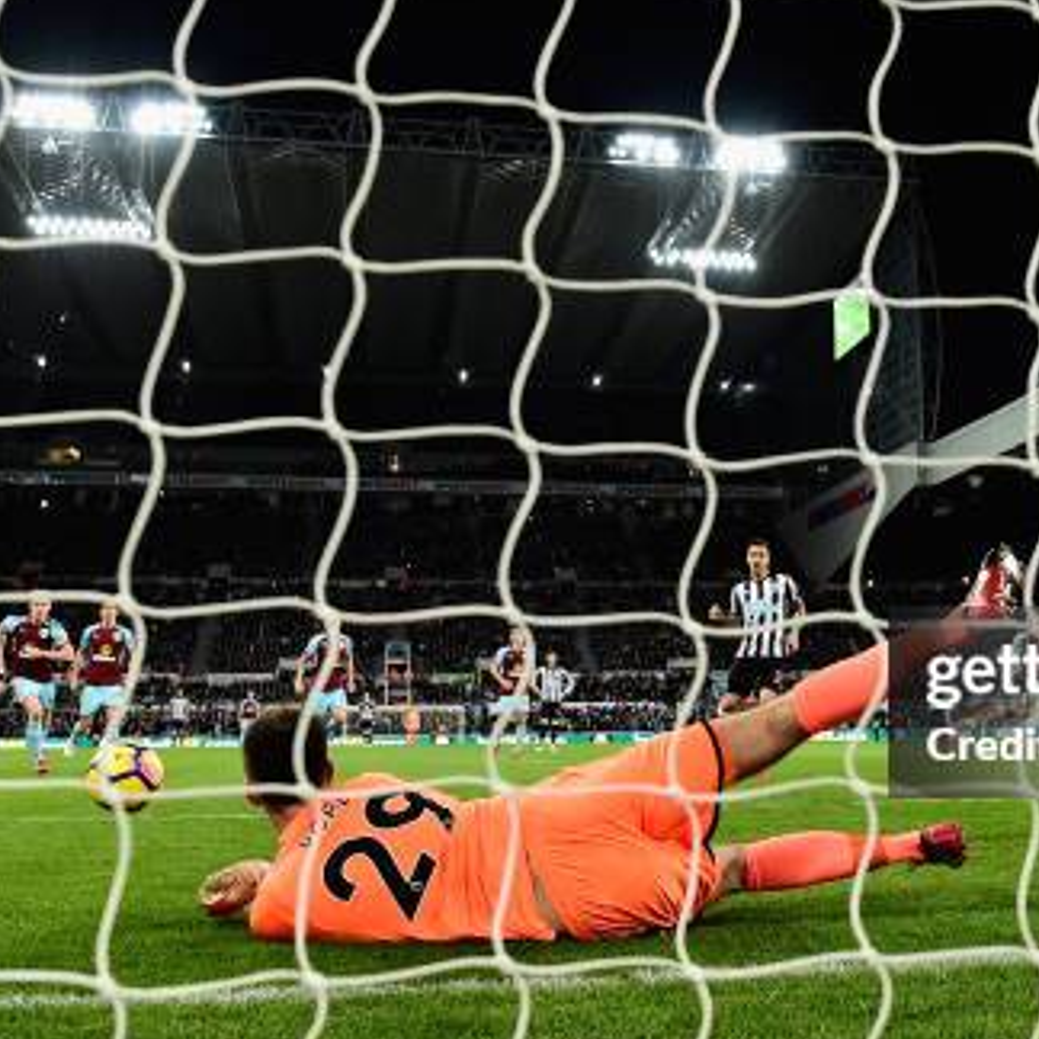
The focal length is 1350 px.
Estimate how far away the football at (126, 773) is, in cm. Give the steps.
Edge pixels: (86, 777), (165, 777)
True span ≈ 26.0 cm
Apparent span = 165 - 86 = 79 px
Distance from the camera = focal length · true span / apparent span = 1350 · 26.0 / 79 = 444.3 cm
